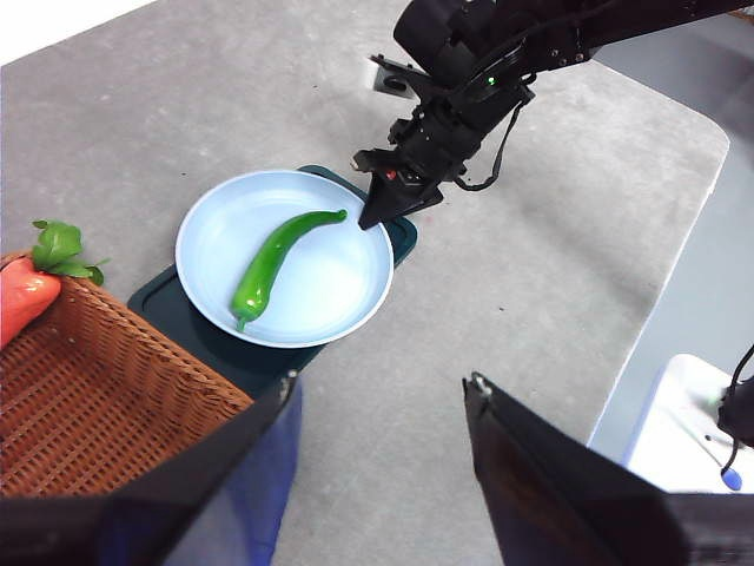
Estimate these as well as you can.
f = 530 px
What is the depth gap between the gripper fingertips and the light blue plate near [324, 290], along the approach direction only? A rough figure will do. That'd be 0.38 metres.
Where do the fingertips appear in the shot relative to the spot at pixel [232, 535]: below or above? The fingertips appear above the spot at pixel [232, 535] in the shot.
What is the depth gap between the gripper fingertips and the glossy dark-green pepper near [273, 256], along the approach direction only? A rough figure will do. That'd be 0.39 metres.
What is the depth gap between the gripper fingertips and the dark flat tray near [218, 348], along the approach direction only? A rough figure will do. That'd be 0.32 metres.
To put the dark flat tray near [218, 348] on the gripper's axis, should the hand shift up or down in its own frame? In the end effector's frame, the vertical direction toward the dark flat tray near [218, 348] is down.
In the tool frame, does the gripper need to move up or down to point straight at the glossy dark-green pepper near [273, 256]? Move down.
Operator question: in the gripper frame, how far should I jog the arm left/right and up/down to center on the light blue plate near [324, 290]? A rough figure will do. Go 0.06 metres to the left and 0.12 metres down.
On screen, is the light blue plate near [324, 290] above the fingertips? Yes.
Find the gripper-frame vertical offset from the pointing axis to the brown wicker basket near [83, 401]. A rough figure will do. The gripper should go 0.17 metres down.
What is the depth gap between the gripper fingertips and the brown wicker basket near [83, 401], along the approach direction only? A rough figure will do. That'd be 0.26 metres.
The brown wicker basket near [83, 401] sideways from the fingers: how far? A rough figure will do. Approximately 0.24 metres to the left.
